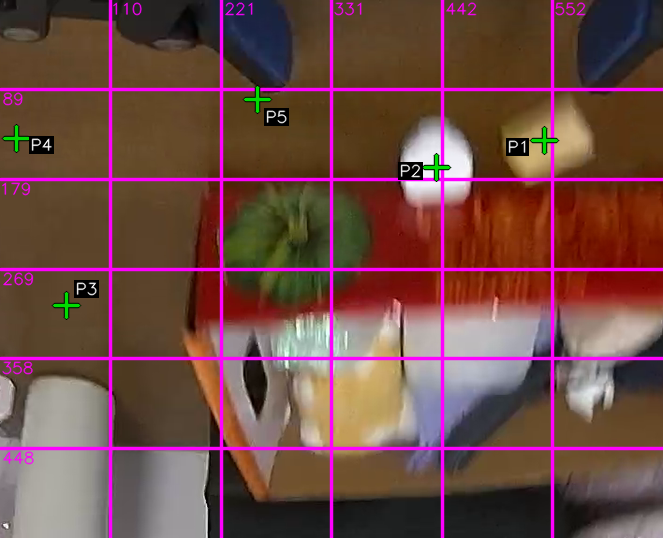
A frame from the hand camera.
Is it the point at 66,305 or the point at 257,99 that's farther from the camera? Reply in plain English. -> The point at 66,305 is further.
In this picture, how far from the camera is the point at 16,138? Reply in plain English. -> 26.2 cm or so.
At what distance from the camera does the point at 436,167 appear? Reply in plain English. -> Its depth is about 26.4 cm.
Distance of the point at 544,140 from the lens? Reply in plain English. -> About 25.5 cm.
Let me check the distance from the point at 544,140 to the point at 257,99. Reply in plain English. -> Around 11.0 cm, point to point.
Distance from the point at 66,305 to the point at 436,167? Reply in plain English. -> Best guess: 22.3 cm.
